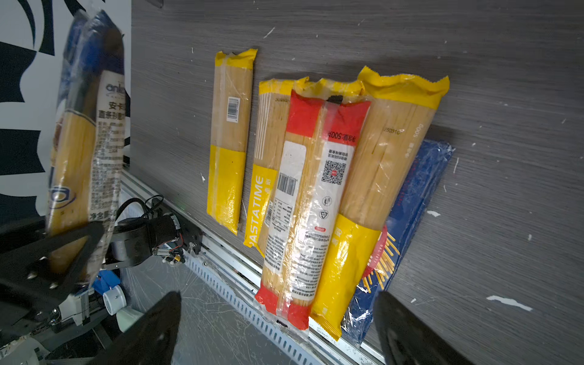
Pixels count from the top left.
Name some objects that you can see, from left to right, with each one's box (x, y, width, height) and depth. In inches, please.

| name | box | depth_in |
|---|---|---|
| yellow pasta package | [207, 49, 50, 186] | 13.4 |
| yellow pasta package | [244, 79, 51, 177] | 12.1 |
| yellow pasta package | [255, 80, 115, 250] | 8.5 |
| yellow pasta package | [311, 67, 139, 272] | 8.0 |

